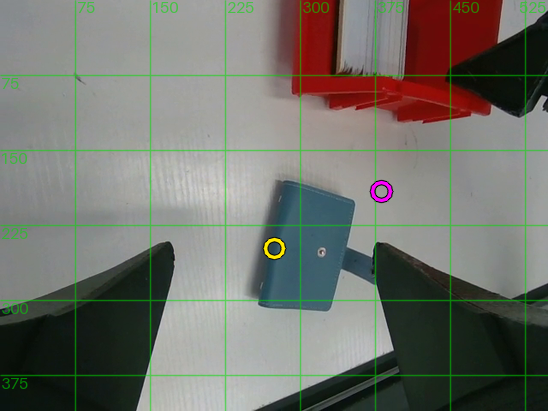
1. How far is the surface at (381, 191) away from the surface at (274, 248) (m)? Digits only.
0.142
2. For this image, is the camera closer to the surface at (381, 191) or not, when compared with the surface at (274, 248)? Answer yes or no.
No
